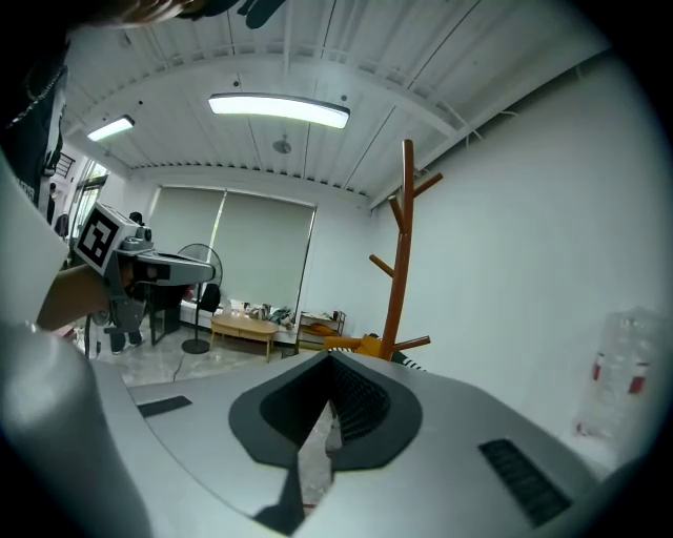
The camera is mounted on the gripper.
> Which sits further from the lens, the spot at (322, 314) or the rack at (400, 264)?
spot at (322, 314)
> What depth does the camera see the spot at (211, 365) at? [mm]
1468
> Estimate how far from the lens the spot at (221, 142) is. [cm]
161.3
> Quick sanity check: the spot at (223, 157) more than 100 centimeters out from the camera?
yep
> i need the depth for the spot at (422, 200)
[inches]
64.9
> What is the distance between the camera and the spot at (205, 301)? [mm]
2206
